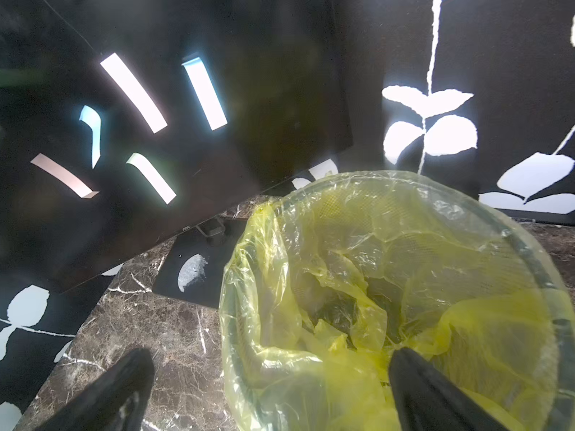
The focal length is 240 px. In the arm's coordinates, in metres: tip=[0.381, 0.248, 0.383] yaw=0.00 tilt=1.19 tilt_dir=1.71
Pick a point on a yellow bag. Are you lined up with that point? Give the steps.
Yellow bag: pixel (485, 212)
Spot straight below the gripper: (318, 396)
Gap right in the image ≈ 0.152 m
Gap up in the image ≈ 0.109 m
Image right, in the arm's axes = (cos(yaw), sin(yaw)) = (cos(0.00), sin(0.00)) = (1.000, 0.000)
Image up, in the arm's axes = (-sin(yaw), cos(yaw)) = (0.000, 1.000)
Move = gap right × image right + gap up × image up = 0.152 × (1.000, 0.000) + 0.109 × (0.000, 1.000) = (0.152, 0.109) m
Target = tip + move = (0.381, 0.248) + (0.152, 0.109) = (0.533, 0.357) m
Length of the move = √(0.152² + 0.109²) = 0.187 m
Lined up (within 0.02 m)? 0.187 ≥ 0.02, so no
